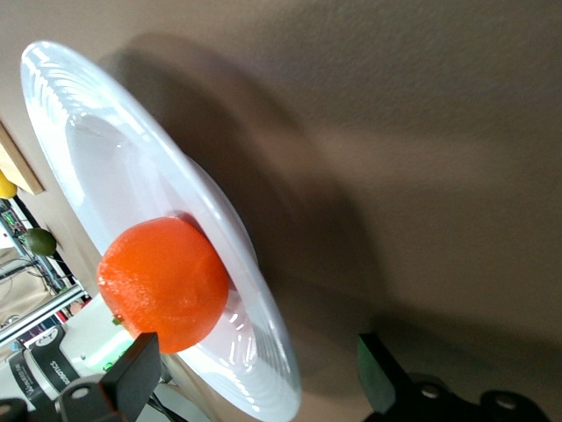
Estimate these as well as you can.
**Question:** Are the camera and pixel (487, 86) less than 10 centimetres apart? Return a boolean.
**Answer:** True

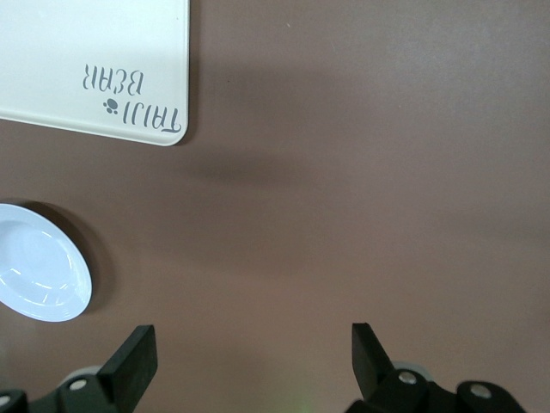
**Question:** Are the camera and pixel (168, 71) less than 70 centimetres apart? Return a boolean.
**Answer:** True

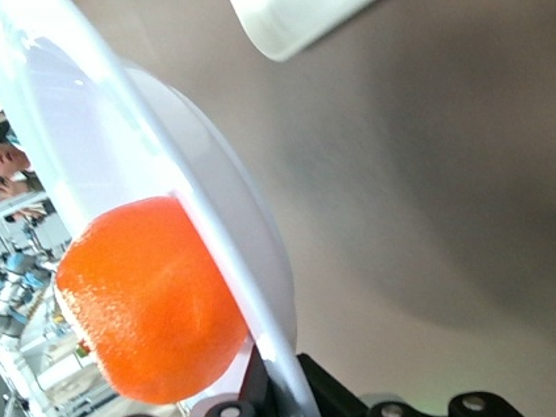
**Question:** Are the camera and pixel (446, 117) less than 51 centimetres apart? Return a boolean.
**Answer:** True

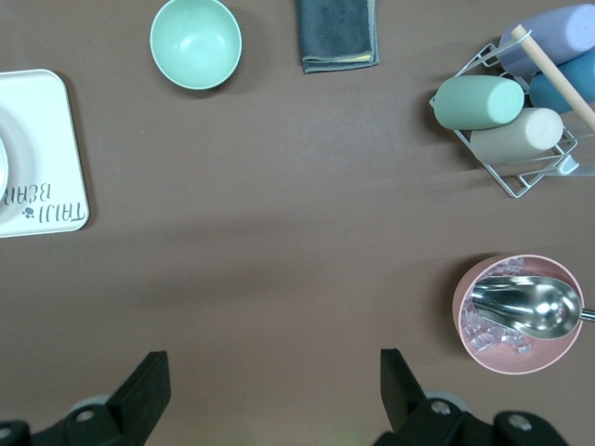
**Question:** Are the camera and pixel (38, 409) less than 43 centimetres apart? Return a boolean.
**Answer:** False

